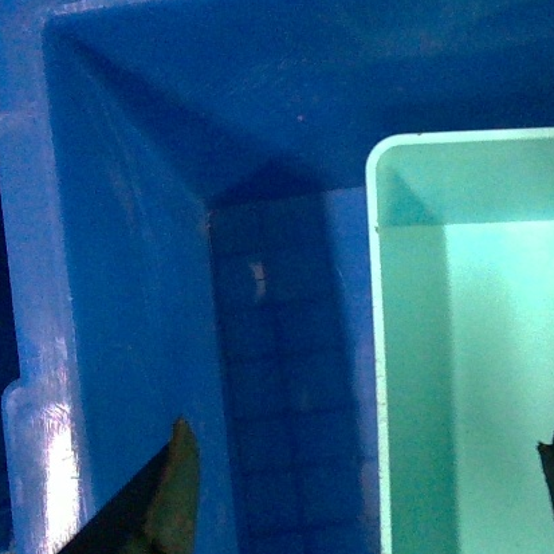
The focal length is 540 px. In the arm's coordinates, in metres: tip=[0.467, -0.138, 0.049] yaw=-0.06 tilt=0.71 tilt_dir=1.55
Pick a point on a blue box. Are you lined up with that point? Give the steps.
Blue box: pixel (185, 138)
Where the gripper would land if lowered vertically: (356, 432)
Offset right in the picture: about -0.071 m
Offset up in the picture: about 0.130 m
Picture right, in the arm's axes = (cos(yaw), sin(yaw)) = (cos(-0.06), sin(-0.06)) = (0.998, -0.060)
Picture up, in the arm's axes = (-sin(yaw), cos(yaw)) = (0.060, 0.998)
Move = offset right * picture right + offset up * picture up = -0.071 * (0.998, -0.060) + 0.130 * (0.060, 0.998) = (-0.063, 0.134) m
Goal = tip + move = (0.467, -0.138) + (-0.063, 0.134) = (0.404, -0.004) m
Length of the move = sqrt((-0.063)^2 + 0.134^2) = 0.148 m
Lined up (within 0.02 m)? 0.148 >= 0.02, so no
